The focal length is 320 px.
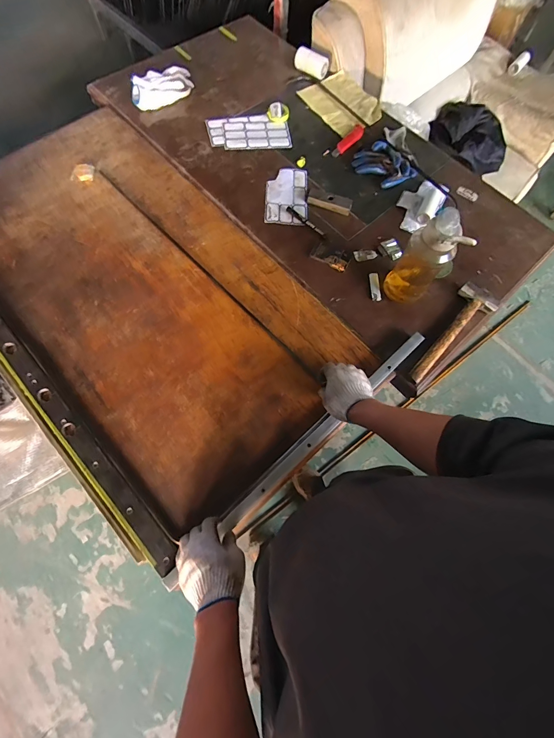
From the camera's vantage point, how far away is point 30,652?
45.12 inches

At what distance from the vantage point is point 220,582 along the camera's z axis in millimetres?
503

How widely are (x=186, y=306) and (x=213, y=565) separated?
1.849 ft

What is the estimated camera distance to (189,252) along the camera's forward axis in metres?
0.855

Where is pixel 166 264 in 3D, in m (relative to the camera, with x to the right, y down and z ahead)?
(-0.287, -0.273, 0.844)

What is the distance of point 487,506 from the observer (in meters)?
0.268

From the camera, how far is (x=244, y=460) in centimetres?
69.2

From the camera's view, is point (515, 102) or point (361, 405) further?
point (515, 102)

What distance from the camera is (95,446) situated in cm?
67.8

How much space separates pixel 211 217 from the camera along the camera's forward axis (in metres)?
0.891

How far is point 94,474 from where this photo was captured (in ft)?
2.145

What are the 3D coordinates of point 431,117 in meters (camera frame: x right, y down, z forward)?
(0.712, -1.162, 1.496)

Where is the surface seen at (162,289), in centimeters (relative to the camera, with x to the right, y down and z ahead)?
(-29.0, -20.1, 82.0)

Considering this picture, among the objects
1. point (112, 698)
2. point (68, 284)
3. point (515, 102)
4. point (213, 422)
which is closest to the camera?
point (213, 422)

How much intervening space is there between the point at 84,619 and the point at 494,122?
285.3cm

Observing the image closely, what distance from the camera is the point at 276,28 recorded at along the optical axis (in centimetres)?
134.8

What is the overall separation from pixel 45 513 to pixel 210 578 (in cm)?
117.3

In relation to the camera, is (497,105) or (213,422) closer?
(213,422)

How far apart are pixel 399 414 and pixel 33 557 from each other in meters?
1.485

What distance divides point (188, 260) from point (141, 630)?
4.392 feet

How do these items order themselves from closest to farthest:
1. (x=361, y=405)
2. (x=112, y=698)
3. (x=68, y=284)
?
(x=361, y=405)
(x=68, y=284)
(x=112, y=698)

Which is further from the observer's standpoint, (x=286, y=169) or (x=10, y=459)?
(x=10, y=459)

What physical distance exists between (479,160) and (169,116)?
55.86 inches
